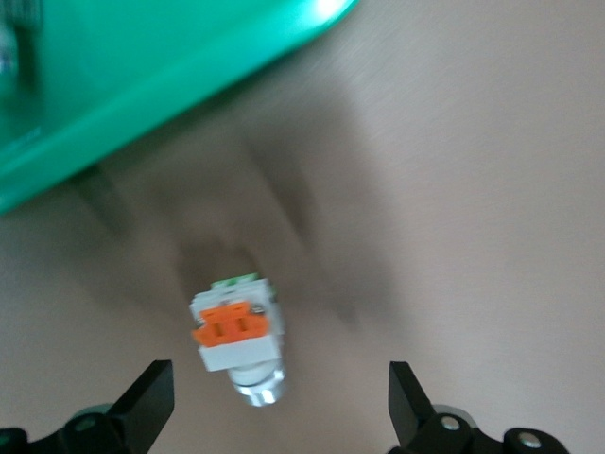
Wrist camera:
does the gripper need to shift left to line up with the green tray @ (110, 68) yes
